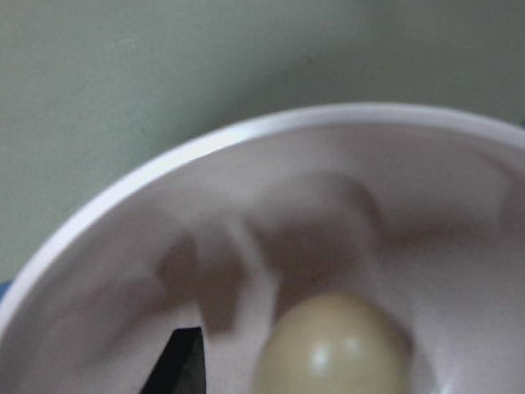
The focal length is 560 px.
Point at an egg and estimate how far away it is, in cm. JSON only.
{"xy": [331, 364], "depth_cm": 14.2}
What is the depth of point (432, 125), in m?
0.16
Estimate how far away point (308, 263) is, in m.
0.16
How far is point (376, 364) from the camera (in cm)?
14.8
